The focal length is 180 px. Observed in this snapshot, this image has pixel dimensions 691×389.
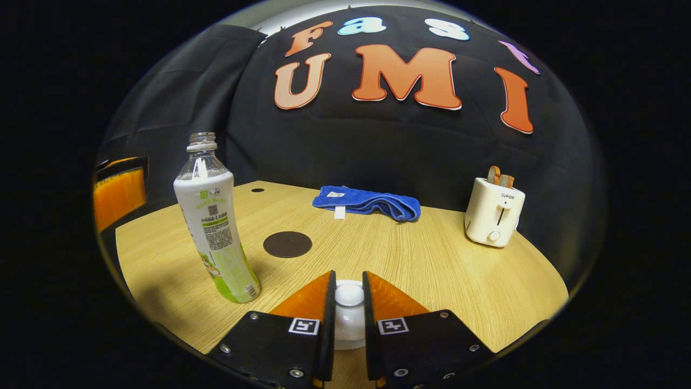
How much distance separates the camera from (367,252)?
320 millimetres

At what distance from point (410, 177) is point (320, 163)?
350 mm

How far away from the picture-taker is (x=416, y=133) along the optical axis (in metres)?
0.496

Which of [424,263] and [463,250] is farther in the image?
[463,250]

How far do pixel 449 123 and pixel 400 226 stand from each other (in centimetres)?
40.6

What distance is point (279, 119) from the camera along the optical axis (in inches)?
25.92

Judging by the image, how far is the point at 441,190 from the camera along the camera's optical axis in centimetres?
53.5

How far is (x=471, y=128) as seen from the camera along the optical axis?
0.401 meters

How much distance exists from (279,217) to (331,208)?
162mm

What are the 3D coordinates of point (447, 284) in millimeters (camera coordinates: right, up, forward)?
(164, -158, 214)

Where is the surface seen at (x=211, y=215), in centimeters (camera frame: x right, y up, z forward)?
(-11.6, -1.6, 11.2)

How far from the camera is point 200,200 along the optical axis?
3.96 inches

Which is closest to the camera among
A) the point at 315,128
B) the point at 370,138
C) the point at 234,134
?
the point at 370,138

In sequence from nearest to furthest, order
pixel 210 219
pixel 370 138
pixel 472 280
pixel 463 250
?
1. pixel 210 219
2. pixel 472 280
3. pixel 463 250
4. pixel 370 138

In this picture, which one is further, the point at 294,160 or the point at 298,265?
the point at 294,160

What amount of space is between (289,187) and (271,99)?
51.1cm

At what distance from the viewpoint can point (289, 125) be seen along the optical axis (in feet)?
2.140

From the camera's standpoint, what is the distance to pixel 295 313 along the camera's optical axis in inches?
3.18

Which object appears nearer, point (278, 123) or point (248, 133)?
point (278, 123)

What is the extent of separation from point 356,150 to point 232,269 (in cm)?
56.5

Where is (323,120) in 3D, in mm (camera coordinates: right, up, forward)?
(-91, 344, 595)

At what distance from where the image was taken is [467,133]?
415mm

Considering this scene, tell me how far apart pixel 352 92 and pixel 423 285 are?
679 millimetres
